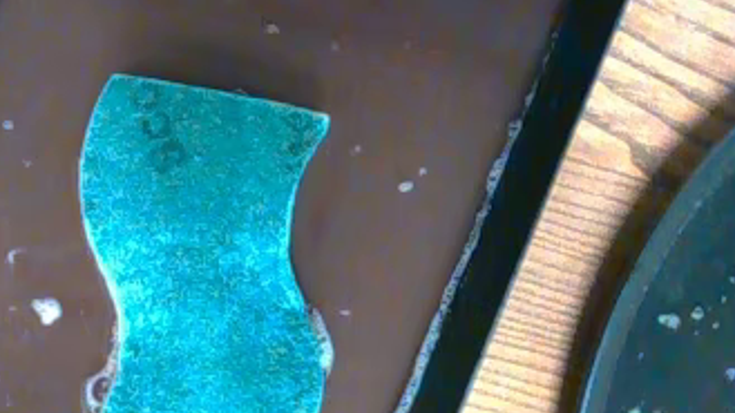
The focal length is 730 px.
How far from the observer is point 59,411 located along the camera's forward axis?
8.73 inches

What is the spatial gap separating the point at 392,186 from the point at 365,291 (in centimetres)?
3.7

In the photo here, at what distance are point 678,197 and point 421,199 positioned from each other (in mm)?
95

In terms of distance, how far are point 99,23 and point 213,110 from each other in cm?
4.4

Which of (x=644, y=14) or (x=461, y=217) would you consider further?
(x=644, y=14)

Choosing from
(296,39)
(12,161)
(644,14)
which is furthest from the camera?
(644,14)

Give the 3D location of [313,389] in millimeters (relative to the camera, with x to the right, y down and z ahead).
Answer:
(-18, 62, 241)

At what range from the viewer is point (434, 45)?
25.8 centimetres

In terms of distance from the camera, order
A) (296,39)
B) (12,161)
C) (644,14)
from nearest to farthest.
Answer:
(12,161), (296,39), (644,14)

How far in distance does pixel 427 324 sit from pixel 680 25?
154 millimetres

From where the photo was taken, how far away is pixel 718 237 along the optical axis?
0.933 ft

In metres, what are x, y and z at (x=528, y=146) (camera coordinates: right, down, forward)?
(0.055, -0.020, 0.258)

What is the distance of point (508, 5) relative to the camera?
0.265m

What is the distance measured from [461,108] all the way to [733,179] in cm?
11.3

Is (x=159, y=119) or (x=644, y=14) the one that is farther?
(x=644, y=14)

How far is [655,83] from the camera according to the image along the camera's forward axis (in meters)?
0.289

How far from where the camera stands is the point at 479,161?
10.28 inches

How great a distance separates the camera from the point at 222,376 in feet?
0.772

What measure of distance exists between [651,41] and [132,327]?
8.61 inches

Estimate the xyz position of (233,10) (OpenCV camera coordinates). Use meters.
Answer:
(-0.044, -0.063, 0.241)

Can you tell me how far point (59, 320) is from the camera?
22.3cm

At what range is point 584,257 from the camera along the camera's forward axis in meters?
0.280
